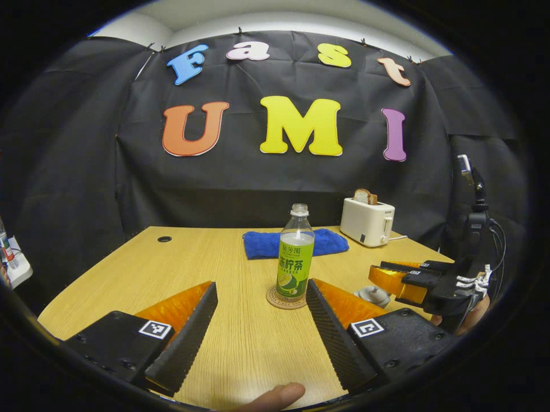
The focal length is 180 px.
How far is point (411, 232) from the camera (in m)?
0.671
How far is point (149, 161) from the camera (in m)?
0.649
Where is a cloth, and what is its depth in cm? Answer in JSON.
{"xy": [261, 242], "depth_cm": 55.0}
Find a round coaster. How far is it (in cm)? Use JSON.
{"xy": [286, 305], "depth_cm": 29.4}
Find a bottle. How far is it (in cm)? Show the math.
Position in the image: (297, 233)
Edge pixels: (279, 251), (312, 254)
Size in the image = √((312 - 279)² + (254 - 251)²) = 33 px
Physical size ≈ 5.3 cm
Depth = focal length × physical size / size in the image = 180 × 5.3 / 33 = 28.9 cm
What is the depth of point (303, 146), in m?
0.649
